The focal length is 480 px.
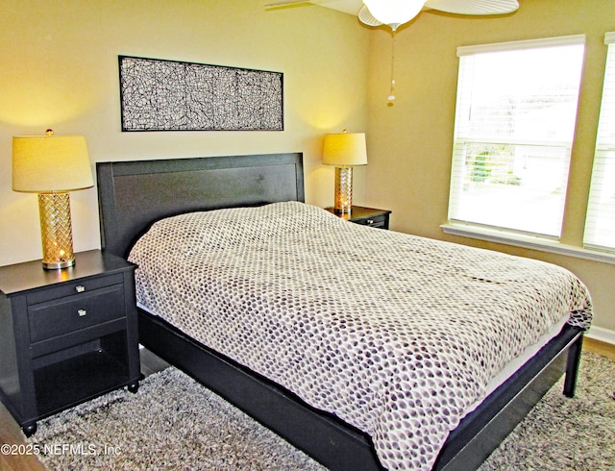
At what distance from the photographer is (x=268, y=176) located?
12.6ft

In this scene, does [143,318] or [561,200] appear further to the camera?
[561,200]

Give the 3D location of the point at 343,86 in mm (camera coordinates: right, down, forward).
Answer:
(336, -1394, 4453)

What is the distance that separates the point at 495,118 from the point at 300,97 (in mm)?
1615

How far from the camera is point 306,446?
77.4 inches

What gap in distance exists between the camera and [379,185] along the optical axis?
15.7 ft

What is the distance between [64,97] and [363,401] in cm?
234

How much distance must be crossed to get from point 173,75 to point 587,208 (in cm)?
305

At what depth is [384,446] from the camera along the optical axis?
1598mm

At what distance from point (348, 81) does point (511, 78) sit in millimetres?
1450

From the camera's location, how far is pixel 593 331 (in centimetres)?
355

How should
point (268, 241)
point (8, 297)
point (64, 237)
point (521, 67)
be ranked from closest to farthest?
point (8, 297)
point (64, 237)
point (268, 241)
point (521, 67)

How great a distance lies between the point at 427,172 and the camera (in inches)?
173

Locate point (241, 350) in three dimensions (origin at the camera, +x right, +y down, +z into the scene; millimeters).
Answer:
(-306, 534, 2219)

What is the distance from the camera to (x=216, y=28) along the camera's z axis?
11.0 feet

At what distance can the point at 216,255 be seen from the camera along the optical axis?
2.73 metres

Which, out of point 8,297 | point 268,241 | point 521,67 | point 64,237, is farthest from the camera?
point 521,67

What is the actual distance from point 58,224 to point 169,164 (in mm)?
876

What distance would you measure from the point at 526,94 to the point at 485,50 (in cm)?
49

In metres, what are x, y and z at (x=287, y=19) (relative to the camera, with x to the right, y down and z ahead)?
(-0.16, -1.73, 3.84)

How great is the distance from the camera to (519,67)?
3.68 metres

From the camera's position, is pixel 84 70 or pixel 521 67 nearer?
pixel 84 70

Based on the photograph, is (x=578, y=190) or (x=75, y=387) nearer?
(x=75, y=387)
